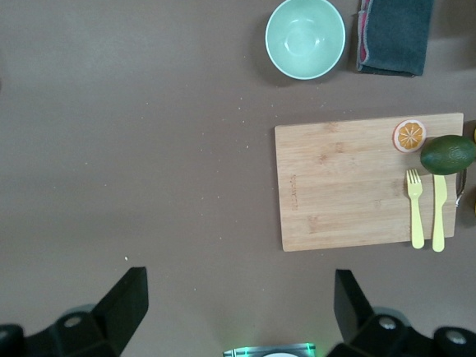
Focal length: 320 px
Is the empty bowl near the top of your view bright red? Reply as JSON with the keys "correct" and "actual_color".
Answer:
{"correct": false, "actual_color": "mint green"}
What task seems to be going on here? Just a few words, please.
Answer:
Possibly tidying or arranging kitchen items
How far does the cutting board at pixel (353,181) sit to either side of the jaws in mm? Use signs: + is left.
Answer:
-173
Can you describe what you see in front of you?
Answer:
I see a grey tabletop from above, with a wooden cutting board on the right holding an orange slice, a dark green avocado-like fruit and a pale yellow fork and knife. A mint green bowl and a folded dark cloth sit near the top edge. Two black robot parts reach in from the bottom, with part of a teal-edged object between them.
